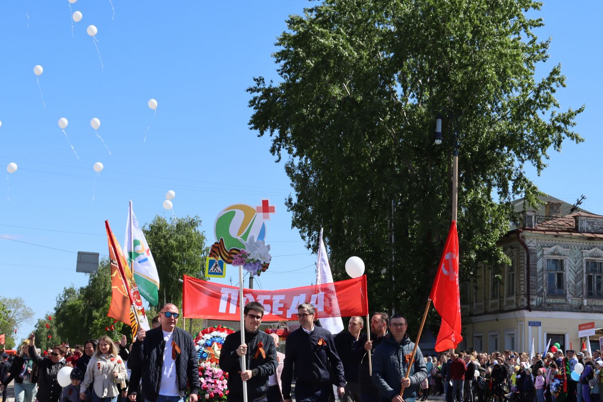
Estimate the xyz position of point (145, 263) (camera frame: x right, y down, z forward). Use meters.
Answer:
(-2.95, 1.17, 18.39)

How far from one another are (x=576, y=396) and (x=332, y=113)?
17.2m

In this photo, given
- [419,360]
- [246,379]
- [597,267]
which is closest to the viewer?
[246,379]

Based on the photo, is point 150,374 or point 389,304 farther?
point 389,304

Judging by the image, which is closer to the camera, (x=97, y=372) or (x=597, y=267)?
(x=97, y=372)

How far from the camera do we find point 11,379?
1916cm

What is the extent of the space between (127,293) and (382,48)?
27329 mm

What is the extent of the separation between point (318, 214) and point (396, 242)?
4.87 m

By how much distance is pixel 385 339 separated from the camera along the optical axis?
10484 mm

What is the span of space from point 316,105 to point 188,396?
33238 millimetres

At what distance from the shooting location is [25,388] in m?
19.2

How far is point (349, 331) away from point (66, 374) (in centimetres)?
539

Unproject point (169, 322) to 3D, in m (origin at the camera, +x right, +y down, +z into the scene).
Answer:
(-1.41, 1.30, 10.36)

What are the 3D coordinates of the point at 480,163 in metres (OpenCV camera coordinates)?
(7.69, -1.61, 41.35)

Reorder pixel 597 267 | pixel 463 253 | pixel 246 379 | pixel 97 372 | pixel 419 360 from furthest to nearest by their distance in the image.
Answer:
pixel 597 267 → pixel 463 253 → pixel 97 372 → pixel 419 360 → pixel 246 379

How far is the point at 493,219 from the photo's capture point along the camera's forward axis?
42.3m

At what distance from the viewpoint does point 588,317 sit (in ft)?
165

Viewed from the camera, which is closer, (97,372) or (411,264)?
(97,372)

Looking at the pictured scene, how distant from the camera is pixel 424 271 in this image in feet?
140

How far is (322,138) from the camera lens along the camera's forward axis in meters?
41.9

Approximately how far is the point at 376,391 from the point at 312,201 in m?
35.7

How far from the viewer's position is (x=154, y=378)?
399 inches

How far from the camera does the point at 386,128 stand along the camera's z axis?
4169 centimetres
